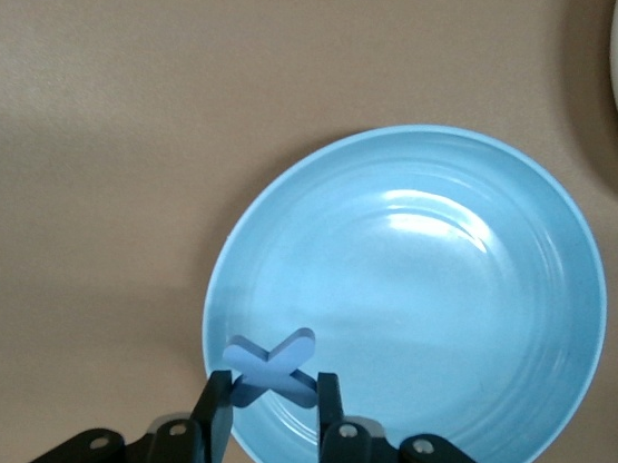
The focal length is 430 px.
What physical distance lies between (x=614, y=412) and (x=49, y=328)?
321mm

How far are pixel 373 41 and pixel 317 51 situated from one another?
27mm

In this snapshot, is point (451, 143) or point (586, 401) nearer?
point (451, 143)

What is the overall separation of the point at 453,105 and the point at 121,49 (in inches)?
6.34

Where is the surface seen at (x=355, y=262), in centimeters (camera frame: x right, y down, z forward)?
(2.4, 1.6, 22.2)

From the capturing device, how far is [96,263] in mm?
213

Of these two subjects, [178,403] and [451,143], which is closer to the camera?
[451,143]

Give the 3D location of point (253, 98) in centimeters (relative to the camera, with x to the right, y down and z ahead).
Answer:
(-2.7, -6.4, 20.9)

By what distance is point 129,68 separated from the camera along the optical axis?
0.201m

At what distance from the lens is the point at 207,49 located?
0.203 m

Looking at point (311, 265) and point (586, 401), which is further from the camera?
point (586, 401)

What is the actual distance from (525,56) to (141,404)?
267 millimetres

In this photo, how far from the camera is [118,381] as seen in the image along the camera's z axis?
0.223m

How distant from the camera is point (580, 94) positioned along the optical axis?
0.223 meters

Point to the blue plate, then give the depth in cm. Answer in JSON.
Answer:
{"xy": [442, 308], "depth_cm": 23.0}

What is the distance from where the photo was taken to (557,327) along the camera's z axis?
0.745 feet

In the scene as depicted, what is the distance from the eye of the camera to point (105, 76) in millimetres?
201

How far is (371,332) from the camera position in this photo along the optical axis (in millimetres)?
228
